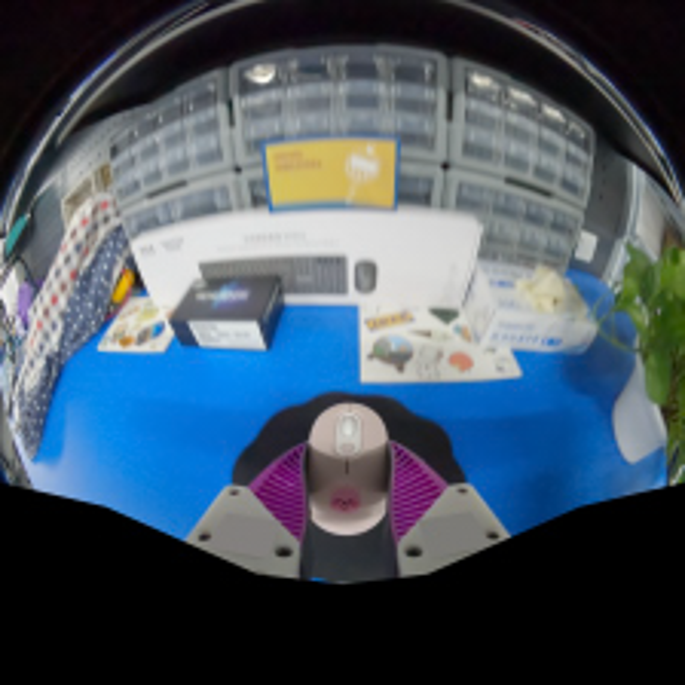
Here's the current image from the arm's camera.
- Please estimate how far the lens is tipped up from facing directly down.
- around 44°
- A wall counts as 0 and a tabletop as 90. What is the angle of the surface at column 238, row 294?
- around 86°
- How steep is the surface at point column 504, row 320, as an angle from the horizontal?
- around 89°
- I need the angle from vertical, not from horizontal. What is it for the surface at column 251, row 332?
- around 3°
